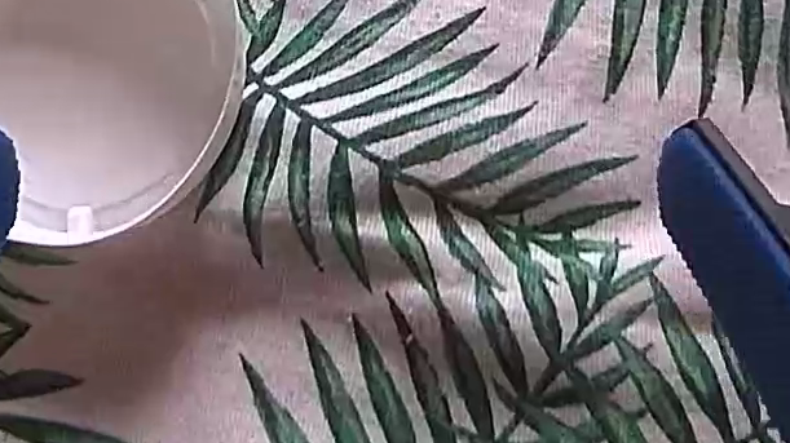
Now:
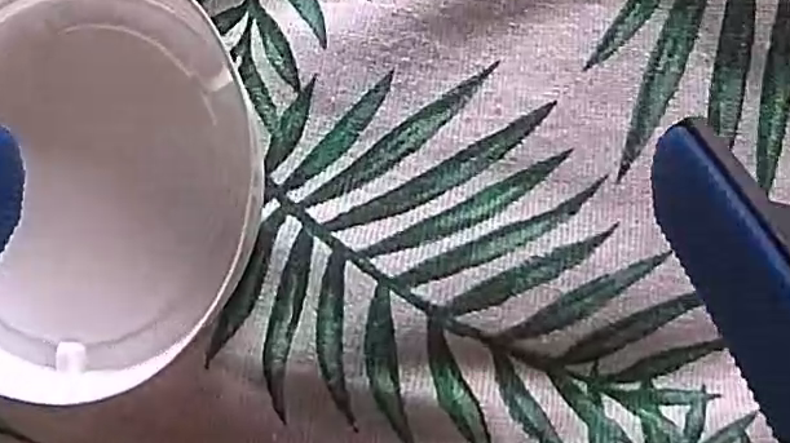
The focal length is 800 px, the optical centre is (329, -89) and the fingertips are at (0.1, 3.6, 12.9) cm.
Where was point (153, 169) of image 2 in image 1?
[152, 62]
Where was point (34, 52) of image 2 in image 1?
out of view
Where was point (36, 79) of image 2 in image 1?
out of view
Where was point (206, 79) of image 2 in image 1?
out of view
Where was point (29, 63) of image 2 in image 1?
out of view
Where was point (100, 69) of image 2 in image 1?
out of view
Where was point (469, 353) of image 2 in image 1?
[414, 200]
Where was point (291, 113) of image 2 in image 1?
[268, 18]
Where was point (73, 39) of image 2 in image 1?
out of view
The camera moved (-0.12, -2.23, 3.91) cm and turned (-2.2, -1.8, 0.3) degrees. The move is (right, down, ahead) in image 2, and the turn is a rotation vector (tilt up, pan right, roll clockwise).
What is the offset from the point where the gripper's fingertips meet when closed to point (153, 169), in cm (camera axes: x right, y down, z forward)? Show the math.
In image 1: (152, 62)
Lens distortion: large, but it mostly cancels out here
Without the rotation = (152, 62) rotated by (2.2, 1.8, -0.3) degrees = (180, 30)
Shift in y = 30 - 169 = -139 px
Pixels from centre = 30 - (-89) = 119 px
Depth = (focal length * move down - pixels from centre * move ahead) / shift = (800 * (-2.23) - 119 * 3.91) / (-139) = (-1784 - 465.29) / (-139) = -2249.29 / (-139) = 16.2 cm
Right of the camera ~ -3.8 cm
Down from the camera ~ 5.5 cm
From the fingertips = (right, down, depth) - fingertips = (-3.8, 5.5, 16.2) - (0.1, 3.6, 12.9) = (-3.9, 1.9, 3.3) cm
Between the fingers? no
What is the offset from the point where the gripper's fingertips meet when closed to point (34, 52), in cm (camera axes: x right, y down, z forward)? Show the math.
In image 1: out of view, so can't triangulate
Estimated depth ~ 16.3 cm
Right of the camera ~ -6.4 cm
Down from the camera ~ 3.1 cm
From the fingertips = (right, down, depth) - fingertips = (-6.4, 3.1, 16.3) - (0.1, 3.6, 12.9) = (-6.5, -0.5, 3.4) cm
Between the fingers? no
